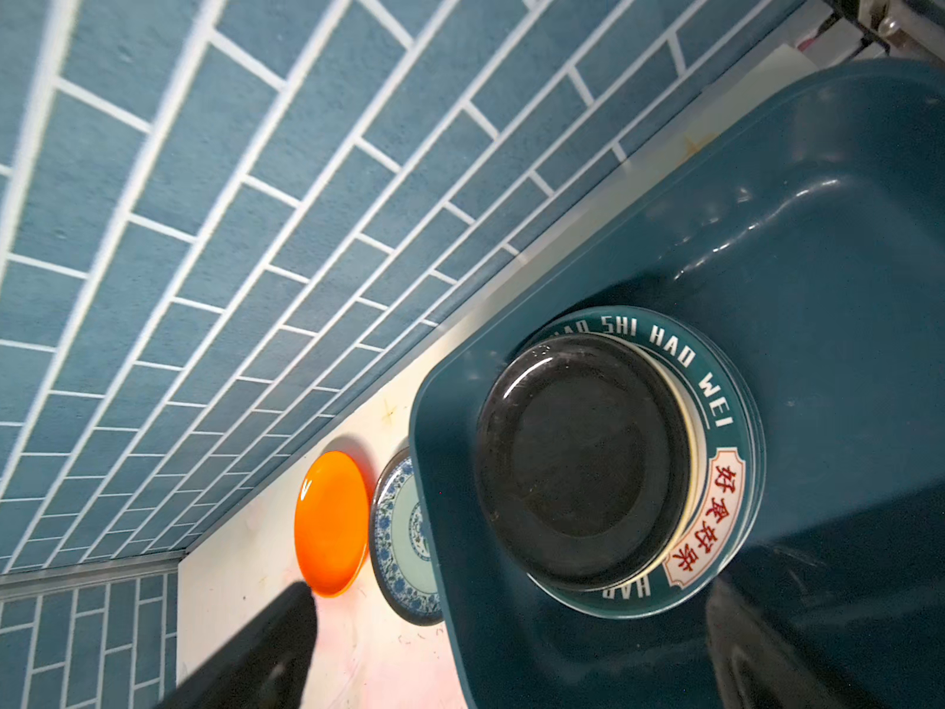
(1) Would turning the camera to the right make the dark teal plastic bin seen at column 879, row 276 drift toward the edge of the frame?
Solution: No.
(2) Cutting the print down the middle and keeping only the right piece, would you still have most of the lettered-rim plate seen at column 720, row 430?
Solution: Yes.
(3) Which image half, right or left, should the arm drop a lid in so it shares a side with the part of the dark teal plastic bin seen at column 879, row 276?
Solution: Right.
